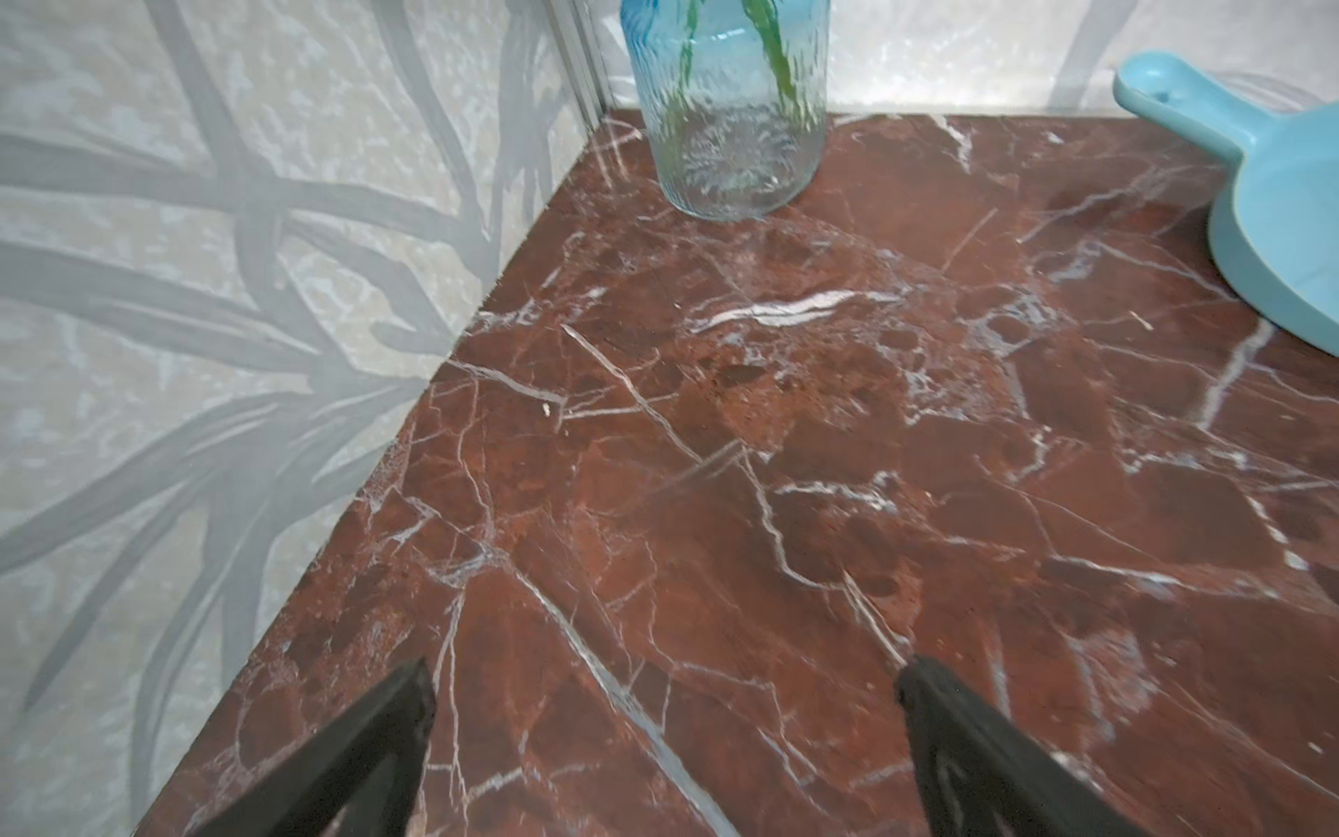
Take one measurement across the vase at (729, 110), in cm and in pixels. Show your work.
Physical span: about 12.2 cm
Endpoints: (641, 110), (826, 110)
Apparent span = 826 - 641 = 185 px
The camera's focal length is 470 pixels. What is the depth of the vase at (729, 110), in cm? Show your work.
Depth = focal length * physical span / apparent span = 470 * 12.2 / 185 = 31.0 cm
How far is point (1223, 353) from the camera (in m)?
0.221
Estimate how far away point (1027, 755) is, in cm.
6.7
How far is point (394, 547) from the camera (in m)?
0.273
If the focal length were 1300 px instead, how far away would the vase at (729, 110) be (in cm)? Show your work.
Depth = focal length * physical span / apparent span = 1300 * 12.2 / 185 = 85.7 cm
